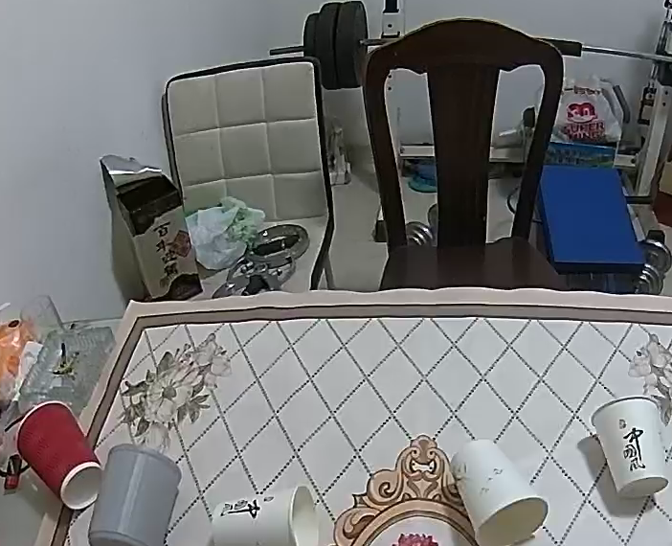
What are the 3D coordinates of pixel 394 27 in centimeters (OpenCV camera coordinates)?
(15.0, -86.3, 193.8)

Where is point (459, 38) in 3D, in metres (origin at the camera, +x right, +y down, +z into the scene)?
(0.221, -0.501, 1.161)

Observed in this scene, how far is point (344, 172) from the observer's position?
2492 millimetres

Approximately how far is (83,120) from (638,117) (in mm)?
1981

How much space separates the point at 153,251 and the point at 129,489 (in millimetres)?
769

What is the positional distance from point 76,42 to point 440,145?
811 millimetres

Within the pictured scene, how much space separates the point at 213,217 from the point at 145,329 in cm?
60.7

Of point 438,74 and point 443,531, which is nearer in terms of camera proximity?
point 443,531

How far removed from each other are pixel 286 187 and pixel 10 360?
866mm

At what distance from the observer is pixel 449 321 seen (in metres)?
0.731

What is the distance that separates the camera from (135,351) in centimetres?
78.7

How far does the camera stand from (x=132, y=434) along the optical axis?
674mm

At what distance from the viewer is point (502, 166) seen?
2.401 m

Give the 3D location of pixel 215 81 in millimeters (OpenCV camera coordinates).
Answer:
(-314, -482, 1405)

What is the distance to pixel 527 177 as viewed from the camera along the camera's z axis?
1306mm

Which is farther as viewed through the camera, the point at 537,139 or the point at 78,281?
the point at 537,139

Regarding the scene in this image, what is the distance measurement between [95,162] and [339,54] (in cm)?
97.5

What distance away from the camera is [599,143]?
6.380 feet

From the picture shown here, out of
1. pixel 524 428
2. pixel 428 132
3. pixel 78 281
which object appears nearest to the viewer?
pixel 524 428

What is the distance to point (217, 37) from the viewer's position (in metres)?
1.741

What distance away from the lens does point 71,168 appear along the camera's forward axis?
42.90 inches

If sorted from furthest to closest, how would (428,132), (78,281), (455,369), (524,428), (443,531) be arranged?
1. (428,132)
2. (78,281)
3. (455,369)
4. (524,428)
5. (443,531)

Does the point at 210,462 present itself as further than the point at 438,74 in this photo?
No
